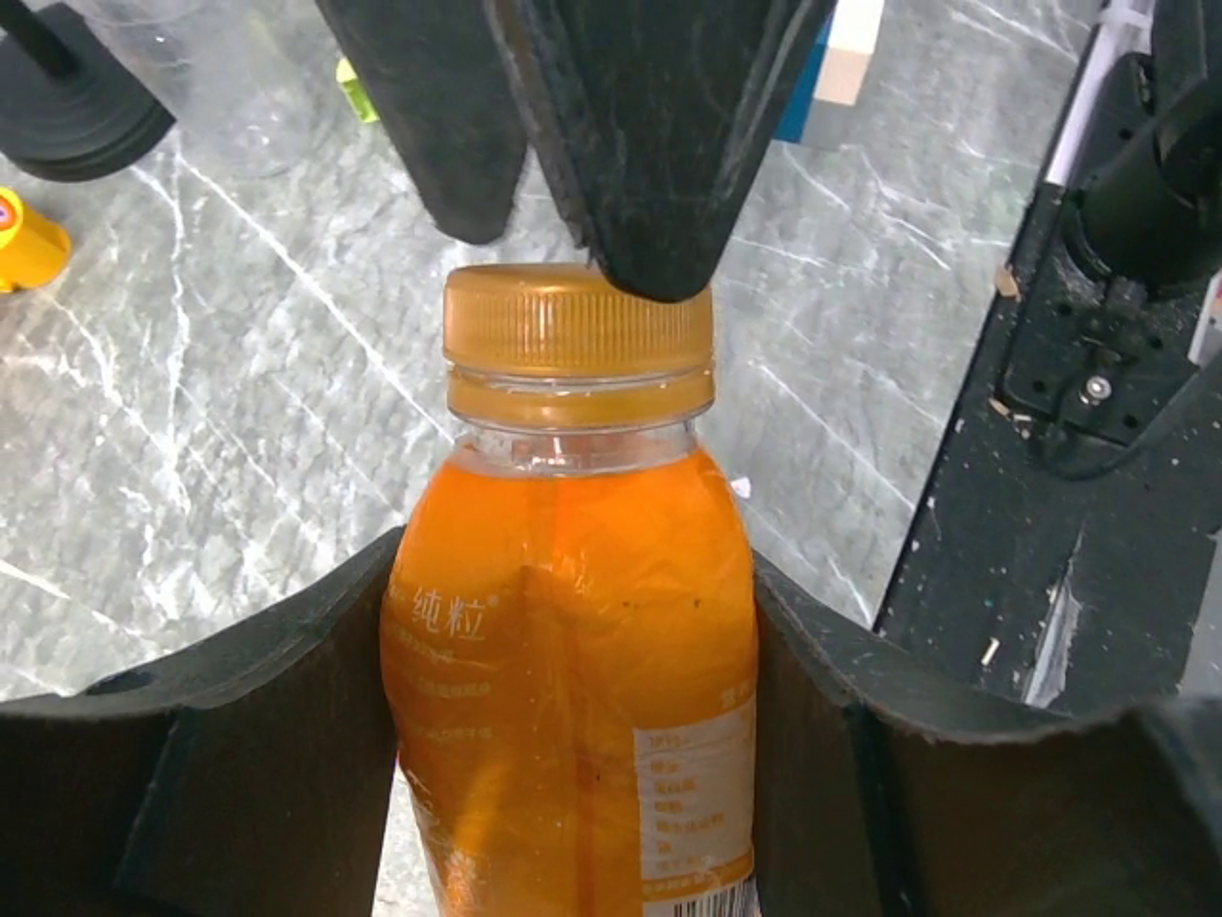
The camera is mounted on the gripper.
Input: Counting pixel rows from the top of the image, which of the bottle at (569, 644) or the cap at (548, 348) has the lower row index?
Output: the cap
Input: Cropping away the lower part of the picture bit by bit, which of the cap at (548, 348) or the bottle at (569, 644) is the last to remain?
Output: the cap
